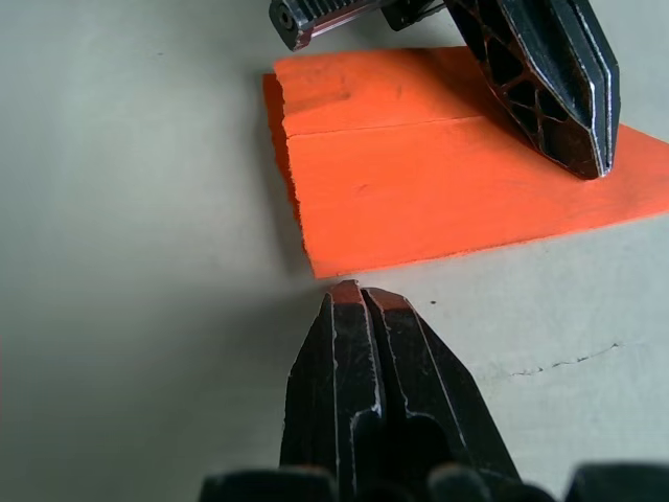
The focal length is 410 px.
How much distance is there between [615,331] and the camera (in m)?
0.111

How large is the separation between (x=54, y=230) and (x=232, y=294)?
0.171 ft

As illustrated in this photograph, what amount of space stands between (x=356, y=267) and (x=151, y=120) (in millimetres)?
79

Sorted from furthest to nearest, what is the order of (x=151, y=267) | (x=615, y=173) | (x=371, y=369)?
(x=615, y=173) → (x=151, y=267) → (x=371, y=369)

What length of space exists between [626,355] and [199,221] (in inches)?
4.82

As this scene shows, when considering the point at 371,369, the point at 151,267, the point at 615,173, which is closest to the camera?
the point at 371,369

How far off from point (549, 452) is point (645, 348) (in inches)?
1.63

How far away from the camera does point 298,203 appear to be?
113 millimetres

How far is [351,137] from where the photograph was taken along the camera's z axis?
0.391ft

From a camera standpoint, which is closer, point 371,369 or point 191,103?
point 371,369

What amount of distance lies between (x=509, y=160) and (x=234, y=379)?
0.102m

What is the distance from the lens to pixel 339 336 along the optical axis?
0.071 meters

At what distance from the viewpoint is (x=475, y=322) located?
0.354 ft

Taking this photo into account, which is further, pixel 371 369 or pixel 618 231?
pixel 618 231

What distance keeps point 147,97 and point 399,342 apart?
111 mm

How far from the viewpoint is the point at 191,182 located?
0.389 feet

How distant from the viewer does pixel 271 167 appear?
0.122m

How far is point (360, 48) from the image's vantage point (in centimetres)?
14.4

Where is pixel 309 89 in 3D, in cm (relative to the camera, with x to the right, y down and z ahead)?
(-0.8, -4.9, 12.5)

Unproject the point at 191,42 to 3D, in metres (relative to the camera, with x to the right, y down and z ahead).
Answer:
(-0.049, -0.070, 0.138)

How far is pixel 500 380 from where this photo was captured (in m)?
0.103

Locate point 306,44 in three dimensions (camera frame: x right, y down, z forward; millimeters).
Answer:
(-8, -55, 110)
